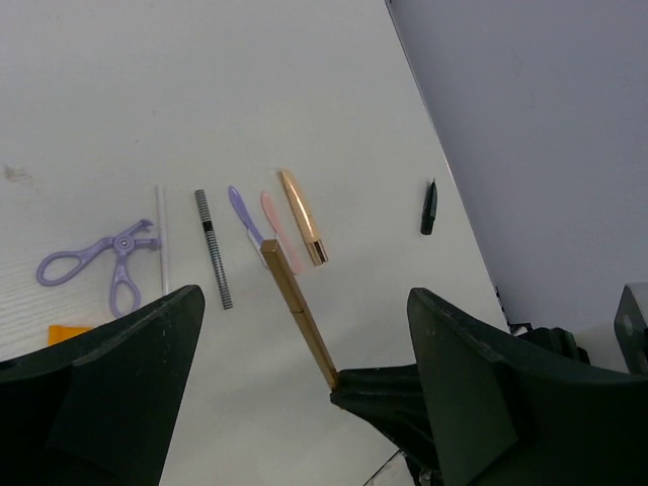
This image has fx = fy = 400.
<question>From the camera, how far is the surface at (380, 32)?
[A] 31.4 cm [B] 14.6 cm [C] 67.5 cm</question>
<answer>[C]</answer>
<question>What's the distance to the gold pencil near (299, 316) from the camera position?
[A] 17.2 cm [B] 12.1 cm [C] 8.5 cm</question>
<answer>[A]</answer>
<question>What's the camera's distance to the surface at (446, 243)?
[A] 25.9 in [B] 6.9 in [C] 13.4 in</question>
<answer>[A]</answer>
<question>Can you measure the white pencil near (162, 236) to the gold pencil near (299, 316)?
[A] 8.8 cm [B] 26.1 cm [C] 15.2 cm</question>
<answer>[B]</answer>
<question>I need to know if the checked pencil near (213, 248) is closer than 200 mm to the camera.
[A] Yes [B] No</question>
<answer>[B]</answer>
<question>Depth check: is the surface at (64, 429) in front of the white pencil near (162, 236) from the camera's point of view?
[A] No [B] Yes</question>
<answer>[B]</answer>
